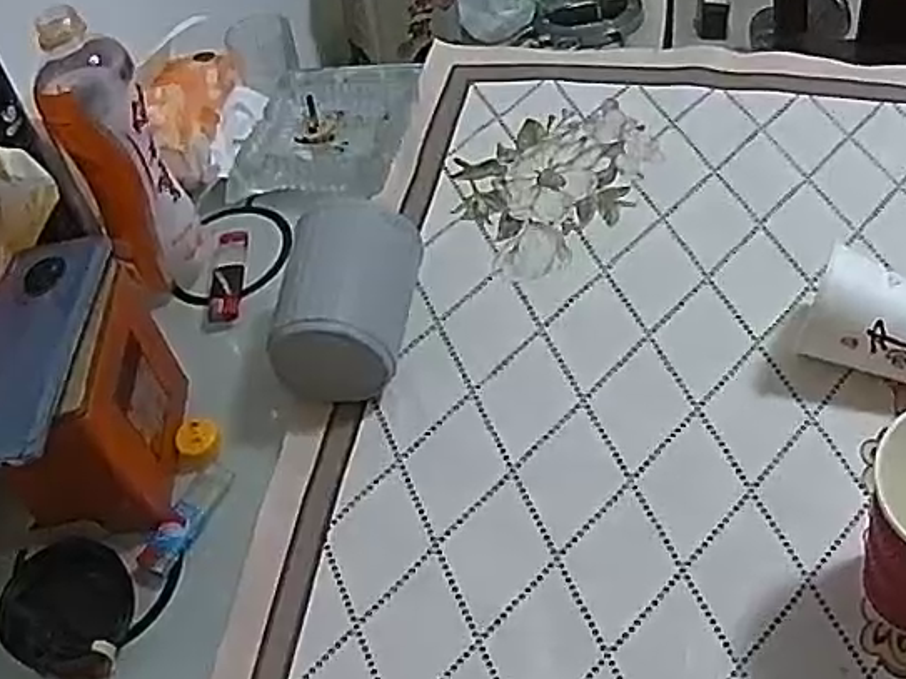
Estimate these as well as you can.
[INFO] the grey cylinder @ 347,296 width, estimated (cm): 7.9
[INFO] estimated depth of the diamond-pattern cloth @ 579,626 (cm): 53.8
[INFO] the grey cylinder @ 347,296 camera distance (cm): 59.2
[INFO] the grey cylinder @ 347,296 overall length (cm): 12.7
